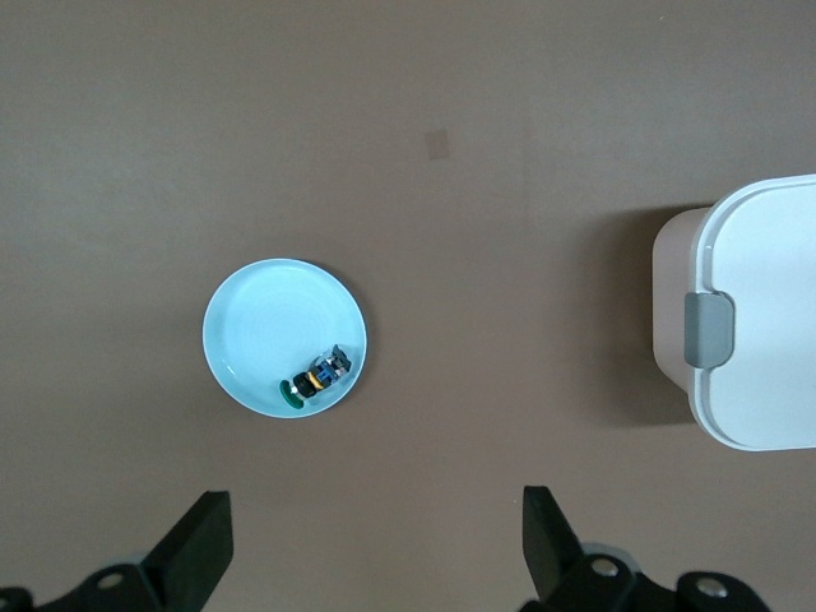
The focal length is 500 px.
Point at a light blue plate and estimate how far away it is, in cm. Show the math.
Location: (282, 311)
Opposite edges: (203, 338), (366, 338)
Apparent span = 366 - 203 = 163 px
True span ≈ 18.2 cm
Distance from the camera = focal length · true span / apparent span = 500 · 18.2 / 163 = 55.8 cm
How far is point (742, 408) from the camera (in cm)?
42.6
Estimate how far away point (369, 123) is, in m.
0.533
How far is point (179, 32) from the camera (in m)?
0.519
